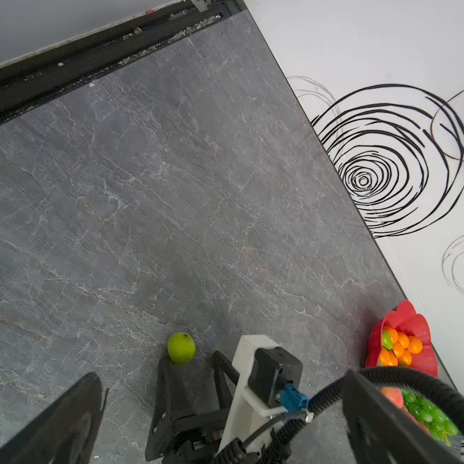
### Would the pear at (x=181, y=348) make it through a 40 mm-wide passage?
Yes.

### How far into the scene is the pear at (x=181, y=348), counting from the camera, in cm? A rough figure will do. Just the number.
27

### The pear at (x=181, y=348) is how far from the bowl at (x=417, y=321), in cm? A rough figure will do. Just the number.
54

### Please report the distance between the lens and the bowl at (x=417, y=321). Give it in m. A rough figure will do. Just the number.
0.55

